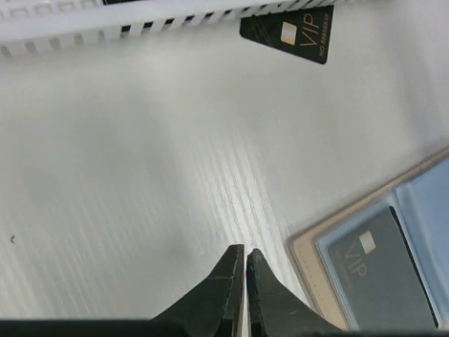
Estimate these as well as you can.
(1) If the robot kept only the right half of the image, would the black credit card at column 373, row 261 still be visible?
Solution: yes
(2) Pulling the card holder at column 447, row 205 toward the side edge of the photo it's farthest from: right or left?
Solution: left
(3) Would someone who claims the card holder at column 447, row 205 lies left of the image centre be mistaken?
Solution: yes
